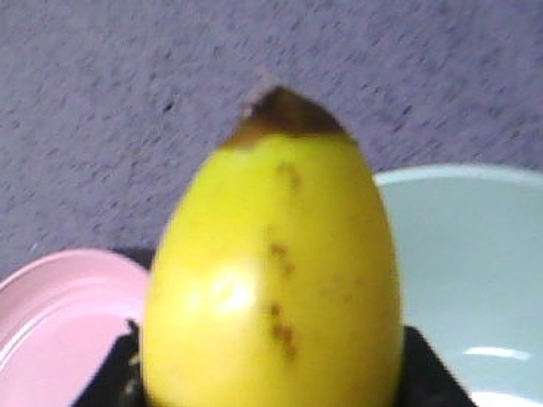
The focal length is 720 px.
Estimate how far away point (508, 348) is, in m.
0.252
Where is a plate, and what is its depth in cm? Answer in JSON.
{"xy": [34, 341], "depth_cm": 41.1}
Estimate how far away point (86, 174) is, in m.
0.451
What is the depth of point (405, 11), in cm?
36.2
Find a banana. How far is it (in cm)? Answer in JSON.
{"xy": [273, 329], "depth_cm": 8.0}
